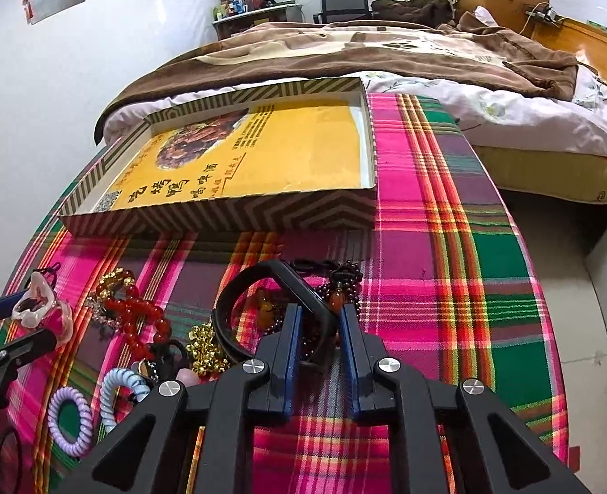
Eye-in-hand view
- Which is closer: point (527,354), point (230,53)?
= point (527,354)
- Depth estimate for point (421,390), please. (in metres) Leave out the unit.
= 0.064
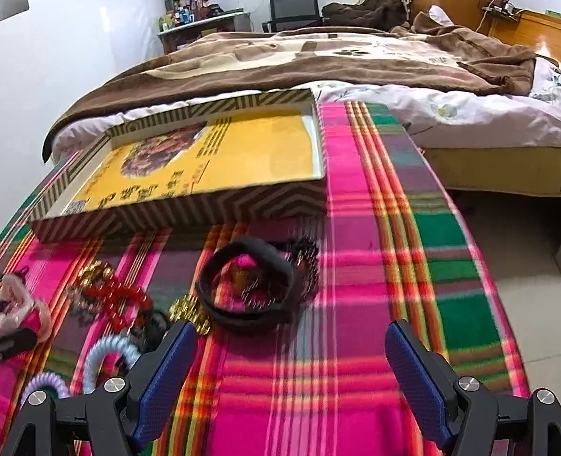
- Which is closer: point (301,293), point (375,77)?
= point (301,293)
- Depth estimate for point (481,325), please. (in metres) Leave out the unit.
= 0.139
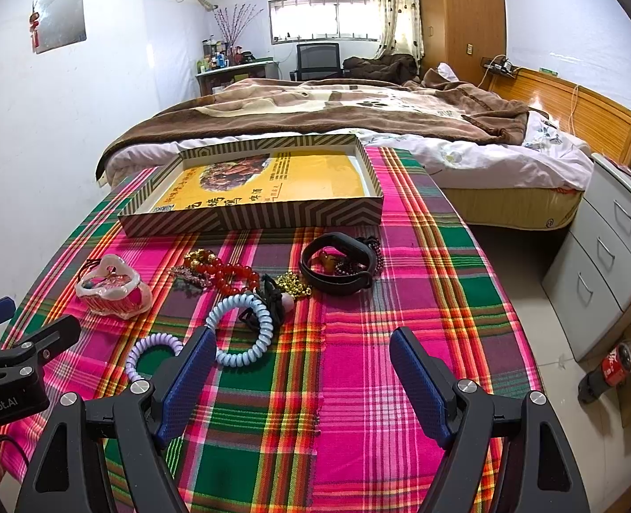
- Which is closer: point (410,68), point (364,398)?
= point (364,398)
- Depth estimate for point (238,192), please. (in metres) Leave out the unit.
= 0.356
